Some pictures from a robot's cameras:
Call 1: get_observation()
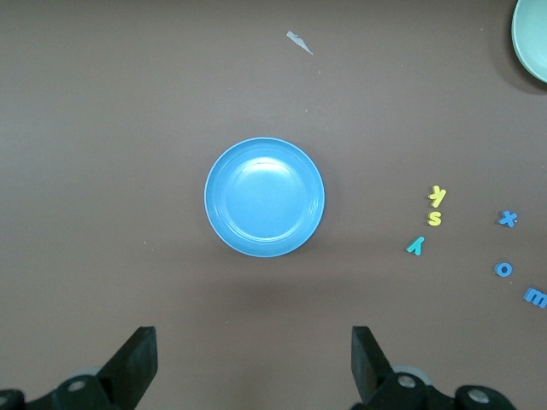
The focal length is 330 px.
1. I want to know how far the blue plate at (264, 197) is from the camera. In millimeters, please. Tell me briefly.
Approximately 560 mm.
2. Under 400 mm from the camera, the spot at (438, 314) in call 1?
No
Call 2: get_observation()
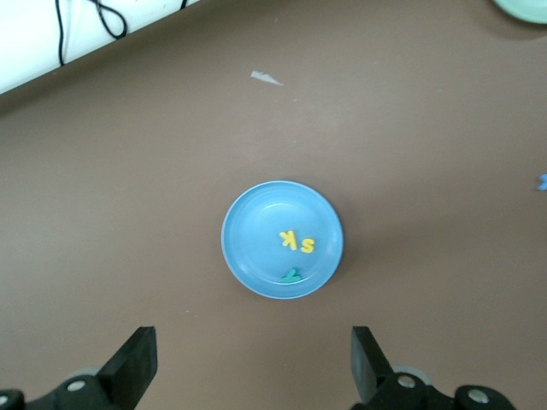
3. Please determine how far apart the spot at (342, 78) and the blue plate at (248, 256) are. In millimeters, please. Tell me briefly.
Around 325 mm, point to point.
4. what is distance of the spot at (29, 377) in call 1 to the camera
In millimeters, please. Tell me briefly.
Somewhere near 610 mm.
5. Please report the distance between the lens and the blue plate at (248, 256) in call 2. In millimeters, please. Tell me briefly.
I'd estimate 563 mm.
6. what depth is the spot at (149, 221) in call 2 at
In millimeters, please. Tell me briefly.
Estimated at 588 mm.
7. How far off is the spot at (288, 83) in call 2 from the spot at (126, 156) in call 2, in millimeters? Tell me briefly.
That's roughly 306 mm.
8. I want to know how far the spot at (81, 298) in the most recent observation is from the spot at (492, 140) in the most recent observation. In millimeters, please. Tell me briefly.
Around 763 mm.
